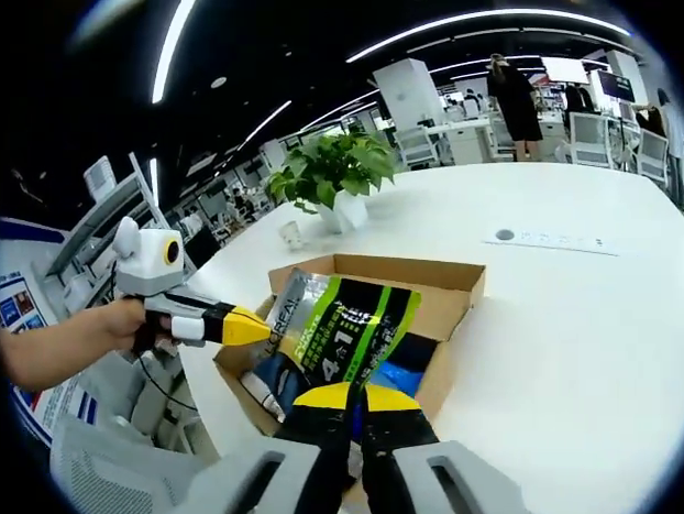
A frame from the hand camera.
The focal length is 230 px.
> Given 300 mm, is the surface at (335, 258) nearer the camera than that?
no
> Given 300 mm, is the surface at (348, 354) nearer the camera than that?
yes
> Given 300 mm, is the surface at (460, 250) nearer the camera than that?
no
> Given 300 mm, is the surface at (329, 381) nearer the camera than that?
yes
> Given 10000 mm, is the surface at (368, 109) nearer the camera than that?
yes
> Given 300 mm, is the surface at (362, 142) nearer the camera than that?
no
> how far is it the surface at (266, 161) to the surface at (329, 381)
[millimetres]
6774 mm
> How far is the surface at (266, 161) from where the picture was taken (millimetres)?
5925 mm
